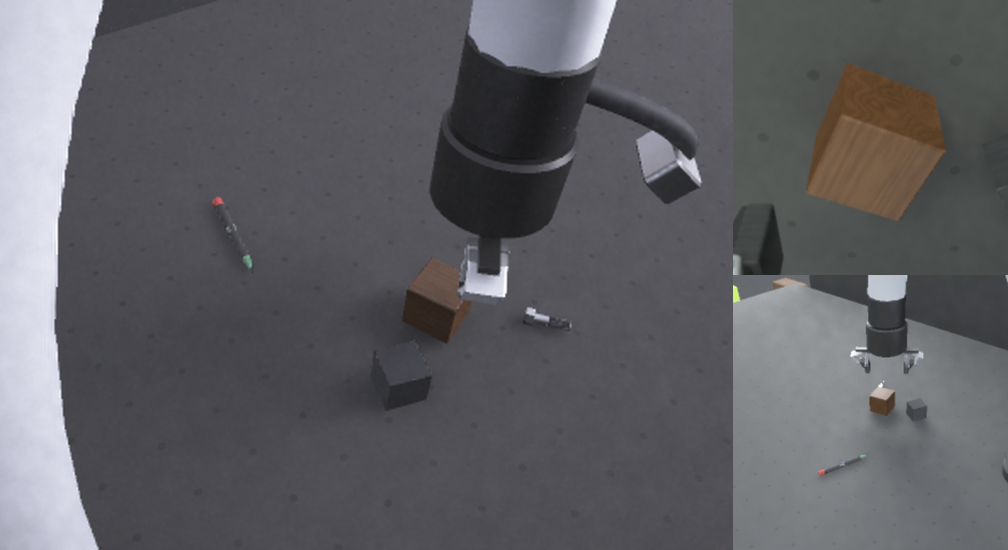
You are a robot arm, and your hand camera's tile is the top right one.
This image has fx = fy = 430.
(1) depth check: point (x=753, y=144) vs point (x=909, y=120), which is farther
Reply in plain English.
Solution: Of point (x=753, y=144) and point (x=909, y=120), the one farther from the camera is point (x=753, y=144).
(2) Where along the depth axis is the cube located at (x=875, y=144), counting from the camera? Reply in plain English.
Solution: Judging by eye, the cube located at (x=875, y=144) is 15.5 cm from the camera.
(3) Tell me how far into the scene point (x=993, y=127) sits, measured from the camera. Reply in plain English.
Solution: From the viewpoint of this photo, point (x=993, y=127) is 20.1 cm away.
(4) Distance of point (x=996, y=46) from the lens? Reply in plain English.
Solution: Point (x=996, y=46) appears at a camera distance of 17.7 cm.
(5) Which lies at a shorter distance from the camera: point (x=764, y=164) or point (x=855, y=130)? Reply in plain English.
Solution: In the depth comparison of point (x=764, y=164) and point (x=855, y=130), the closer one is point (x=855, y=130).
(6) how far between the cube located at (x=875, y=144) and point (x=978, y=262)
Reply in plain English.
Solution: As the crow flies, the cube located at (x=875, y=144) to point (x=978, y=262) is 14.3 cm.
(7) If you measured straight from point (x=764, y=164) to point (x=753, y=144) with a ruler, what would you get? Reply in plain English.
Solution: A string stretched from point (x=764, y=164) to point (x=753, y=144) would measure 1.3 cm.
